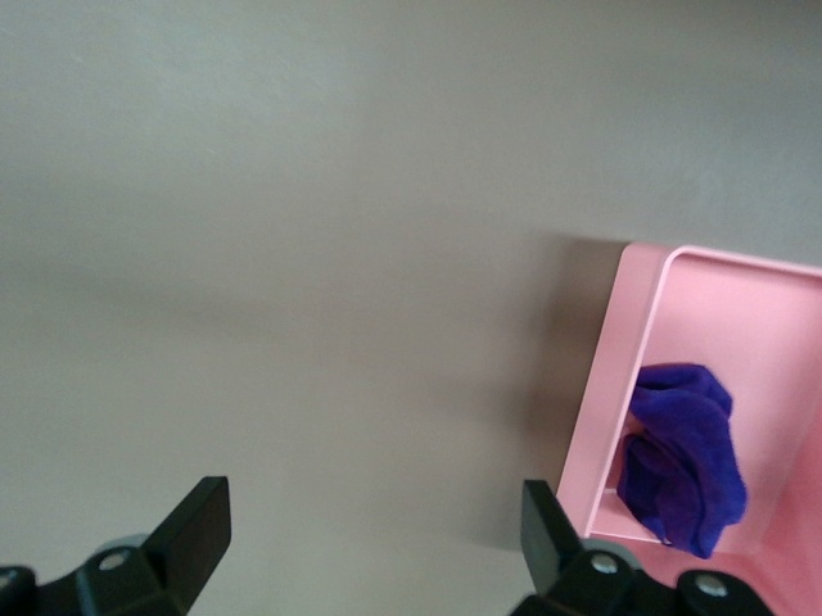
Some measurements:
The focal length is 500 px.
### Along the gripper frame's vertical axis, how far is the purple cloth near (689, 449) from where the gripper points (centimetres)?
9.0 centimetres down

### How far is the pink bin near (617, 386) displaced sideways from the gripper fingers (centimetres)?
17.6 centimetres to the right

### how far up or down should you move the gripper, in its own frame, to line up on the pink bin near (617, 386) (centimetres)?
2.9 centimetres down

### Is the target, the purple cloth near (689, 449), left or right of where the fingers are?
Right

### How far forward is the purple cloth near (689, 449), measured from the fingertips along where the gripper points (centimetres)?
24.8 centimetres

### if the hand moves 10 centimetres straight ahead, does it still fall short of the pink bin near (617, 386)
Yes

